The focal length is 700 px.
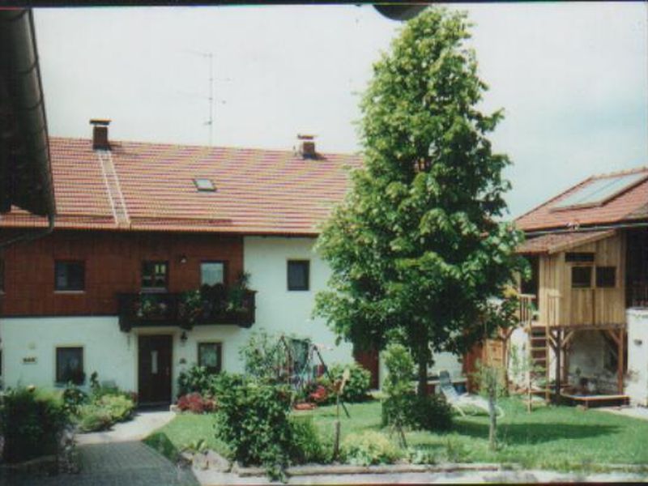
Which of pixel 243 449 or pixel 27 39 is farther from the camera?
pixel 243 449

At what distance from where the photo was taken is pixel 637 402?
661 inches

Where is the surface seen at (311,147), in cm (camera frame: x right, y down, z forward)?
(-38, -286, 2106)

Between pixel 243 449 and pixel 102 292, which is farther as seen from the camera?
pixel 102 292

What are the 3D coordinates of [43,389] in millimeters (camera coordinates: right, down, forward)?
(-4929, 2568, 12328)

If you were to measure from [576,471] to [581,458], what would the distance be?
0.53 meters

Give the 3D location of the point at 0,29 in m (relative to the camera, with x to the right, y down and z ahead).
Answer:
(-1.47, -0.97, 3.19)

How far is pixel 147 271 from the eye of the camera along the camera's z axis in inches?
687

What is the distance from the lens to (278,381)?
1658 centimetres

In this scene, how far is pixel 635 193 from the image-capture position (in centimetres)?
1825

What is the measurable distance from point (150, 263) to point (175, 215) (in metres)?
1.35

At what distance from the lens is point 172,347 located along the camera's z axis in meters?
17.6

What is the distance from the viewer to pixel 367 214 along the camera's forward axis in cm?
1423

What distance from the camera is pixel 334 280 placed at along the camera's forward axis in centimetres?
1465

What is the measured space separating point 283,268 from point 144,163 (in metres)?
4.66

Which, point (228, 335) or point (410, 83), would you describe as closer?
point (410, 83)

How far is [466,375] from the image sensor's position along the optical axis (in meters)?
20.5

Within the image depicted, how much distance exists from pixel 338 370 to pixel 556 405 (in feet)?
18.8

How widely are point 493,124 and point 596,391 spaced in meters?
8.71

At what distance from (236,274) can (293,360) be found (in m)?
2.99

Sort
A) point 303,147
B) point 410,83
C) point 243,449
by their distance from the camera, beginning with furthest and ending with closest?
point 303,147, point 410,83, point 243,449

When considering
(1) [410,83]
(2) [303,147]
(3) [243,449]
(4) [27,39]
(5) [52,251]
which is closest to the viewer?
(4) [27,39]

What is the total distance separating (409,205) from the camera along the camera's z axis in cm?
1388
